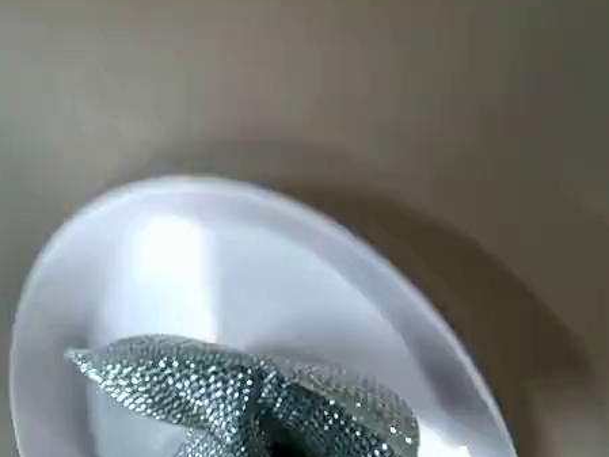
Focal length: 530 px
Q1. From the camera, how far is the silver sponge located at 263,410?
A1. ~12.8 centimeters

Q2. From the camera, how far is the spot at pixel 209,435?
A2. ~14.1 centimeters

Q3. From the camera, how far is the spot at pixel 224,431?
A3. ~13.1 centimeters

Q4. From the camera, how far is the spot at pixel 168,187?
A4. ~15.2 centimeters

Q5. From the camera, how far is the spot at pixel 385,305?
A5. ~14.2 centimeters

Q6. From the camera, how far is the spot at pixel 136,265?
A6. ~18.0 centimeters

